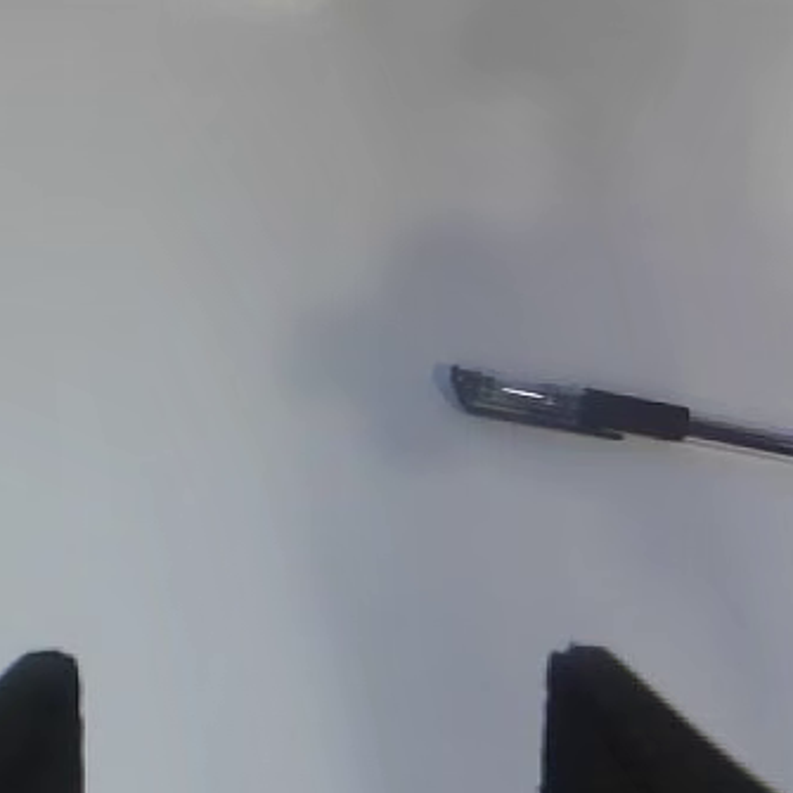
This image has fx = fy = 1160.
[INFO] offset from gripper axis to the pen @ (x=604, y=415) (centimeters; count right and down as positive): [8.5, 4.3]
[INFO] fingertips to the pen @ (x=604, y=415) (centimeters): 22.8
